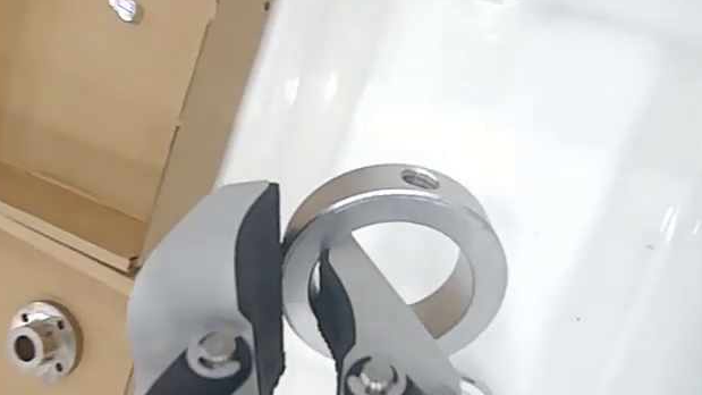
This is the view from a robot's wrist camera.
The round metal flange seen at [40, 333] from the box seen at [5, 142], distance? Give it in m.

~0.135 m

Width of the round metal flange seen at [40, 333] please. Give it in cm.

~4.9 cm

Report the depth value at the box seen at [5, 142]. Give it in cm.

~37.2 cm

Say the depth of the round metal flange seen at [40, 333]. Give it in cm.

~35.3 cm

